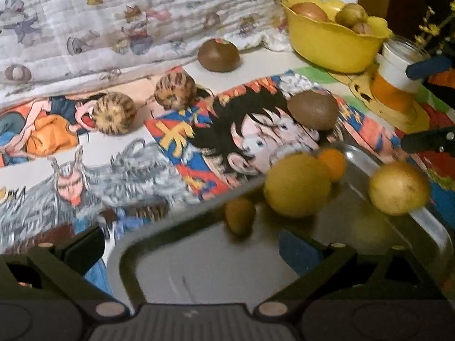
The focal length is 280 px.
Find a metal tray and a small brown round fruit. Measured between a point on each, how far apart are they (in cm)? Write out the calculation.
Metal tray: pixel (181, 258), depth ≈ 21.7 cm
Small brown round fruit: pixel (240, 209), depth ≈ 22.9 cm
Gap across the image ≈ 6.2 cm
Depth gap = 22.9 - 21.7 = 1.2 cm
Distance = sqrt(gap across the image^2 + depth gap^2) = sqrt(6.2^2 + 1.2^2) = 6.3 cm
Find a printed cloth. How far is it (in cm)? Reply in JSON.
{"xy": [15, 2], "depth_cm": 24.4}
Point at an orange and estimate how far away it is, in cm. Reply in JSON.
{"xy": [331, 157], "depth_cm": 25.8}
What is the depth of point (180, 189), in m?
0.271
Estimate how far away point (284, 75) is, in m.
0.420
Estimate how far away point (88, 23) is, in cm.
31.1
